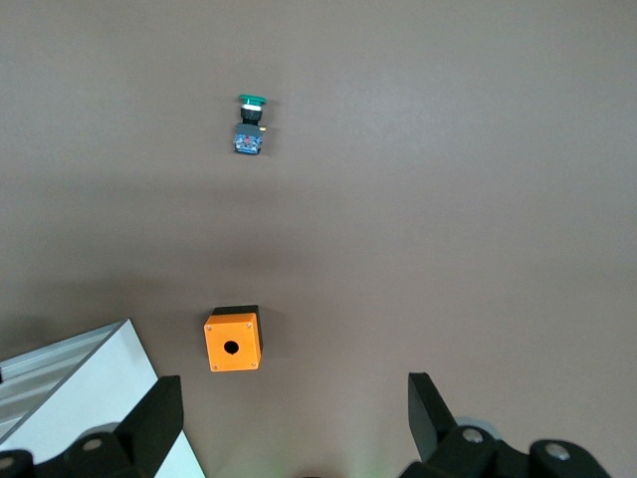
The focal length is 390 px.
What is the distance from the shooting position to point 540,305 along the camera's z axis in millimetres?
628

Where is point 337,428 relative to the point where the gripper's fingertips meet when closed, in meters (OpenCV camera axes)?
(0.041, 0.275, 0.518)

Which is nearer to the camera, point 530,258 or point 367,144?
point 367,144

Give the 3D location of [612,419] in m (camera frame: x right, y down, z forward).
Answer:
(0.521, 0.320, 0.683)

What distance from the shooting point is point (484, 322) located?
24.98 inches

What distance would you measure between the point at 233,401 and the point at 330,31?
1.995ft

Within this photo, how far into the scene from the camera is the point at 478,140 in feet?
1.855

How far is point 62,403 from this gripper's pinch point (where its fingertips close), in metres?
0.404

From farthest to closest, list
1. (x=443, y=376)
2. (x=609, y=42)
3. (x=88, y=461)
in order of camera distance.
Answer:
(x=443, y=376), (x=609, y=42), (x=88, y=461)

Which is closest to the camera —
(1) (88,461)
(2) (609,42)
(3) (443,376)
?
(1) (88,461)

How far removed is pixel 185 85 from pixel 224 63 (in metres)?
0.063

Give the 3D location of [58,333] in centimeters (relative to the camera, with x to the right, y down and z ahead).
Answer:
(-43.4, 15.3, 63.0)

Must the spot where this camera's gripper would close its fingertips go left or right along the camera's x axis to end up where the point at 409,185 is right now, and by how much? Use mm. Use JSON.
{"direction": "right", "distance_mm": 144}

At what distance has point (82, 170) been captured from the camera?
0.569 m

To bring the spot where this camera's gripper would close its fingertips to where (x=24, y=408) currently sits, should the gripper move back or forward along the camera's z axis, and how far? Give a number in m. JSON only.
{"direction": "forward", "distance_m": 0.263}

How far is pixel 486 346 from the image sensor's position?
2.116 feet

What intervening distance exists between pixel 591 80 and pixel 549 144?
102 mm

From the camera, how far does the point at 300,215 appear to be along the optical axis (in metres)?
0.589

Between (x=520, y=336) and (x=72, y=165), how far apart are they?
2.485ft

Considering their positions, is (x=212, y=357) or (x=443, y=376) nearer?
(x=212, y=357)

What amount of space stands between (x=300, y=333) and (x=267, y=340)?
5.6 cm

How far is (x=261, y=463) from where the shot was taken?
698 millimetres

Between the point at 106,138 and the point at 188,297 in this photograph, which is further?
the point at 188,297

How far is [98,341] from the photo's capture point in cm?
56.8

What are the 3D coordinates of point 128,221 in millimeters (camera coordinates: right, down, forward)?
(-294, -29, 588)

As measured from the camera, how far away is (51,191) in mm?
576

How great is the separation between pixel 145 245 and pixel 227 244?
12.7cm
